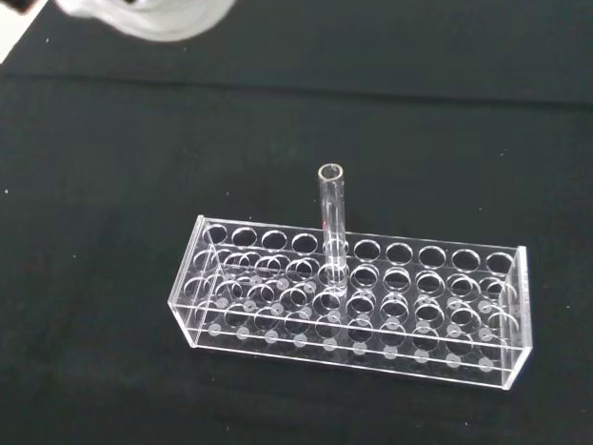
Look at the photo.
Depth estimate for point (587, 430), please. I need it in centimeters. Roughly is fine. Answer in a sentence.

Seen from the camera, point (587, 430) lies at a depth of 41 centimetres.

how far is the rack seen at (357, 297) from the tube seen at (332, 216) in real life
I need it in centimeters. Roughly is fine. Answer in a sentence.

The rack seen at (357, 297) lies at a distance from the tube seen at (332, 216) of about 11 centimetres.

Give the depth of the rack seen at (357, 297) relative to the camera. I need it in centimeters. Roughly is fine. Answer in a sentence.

In camera coordinates, the rack seen at (357, 297) has a depth of 48 centimetres.

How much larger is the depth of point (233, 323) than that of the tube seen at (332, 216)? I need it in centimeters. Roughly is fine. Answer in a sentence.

The camera's distance to point (233, 323) is greater than its distance to the tube seen at (332, 216) by 8 centimetres.

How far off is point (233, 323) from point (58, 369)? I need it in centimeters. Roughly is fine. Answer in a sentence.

The distance separating point (58, 369) and point (233, 323) is roughly 14 centimetres.

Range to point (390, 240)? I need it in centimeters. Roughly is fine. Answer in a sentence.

From the lens, point (390, 240) is about 44 centimetres away.

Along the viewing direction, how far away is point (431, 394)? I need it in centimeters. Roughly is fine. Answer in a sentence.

Point (431, 394) is at a depth of 44 centimetres.

